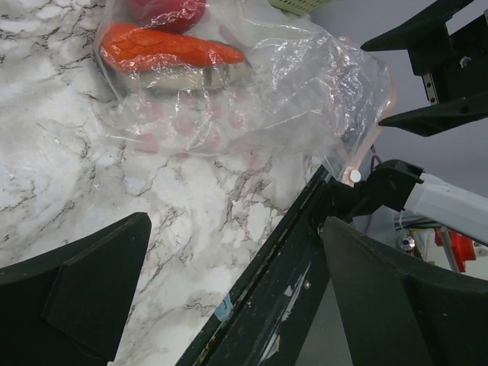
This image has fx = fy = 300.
(1) If this image were spun half a turn, would the gripper appear right of the orange plastic carrot?
Solution: No.
(2) Would you be wrong to say the orange plastic carrot is in neither the centre nor the left of the picture?
Solution: Yes.
